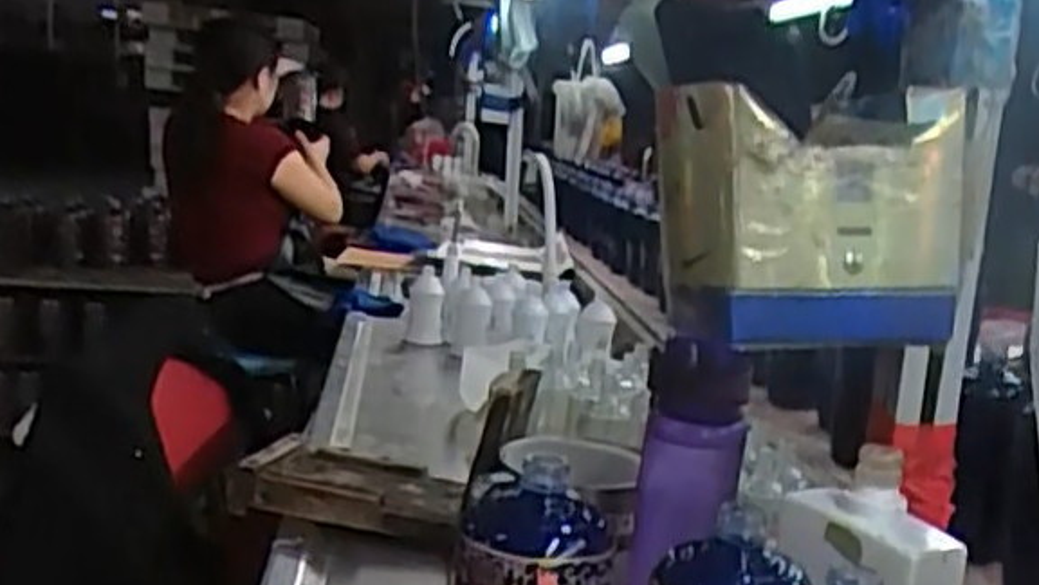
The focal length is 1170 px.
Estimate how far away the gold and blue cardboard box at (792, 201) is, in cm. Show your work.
Edge pixels: (660, 215), (961, 215)
Actual size ~ 16.7 cm
Size in the image = 961 - 660 = 301 px
Depth = focal length * actual size / size in the image = 1170 * 16.7 / 301 = 64.9 cm
